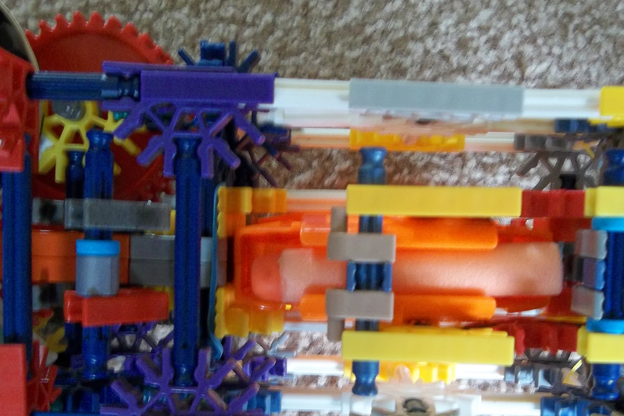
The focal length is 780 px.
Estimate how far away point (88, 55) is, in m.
0.20
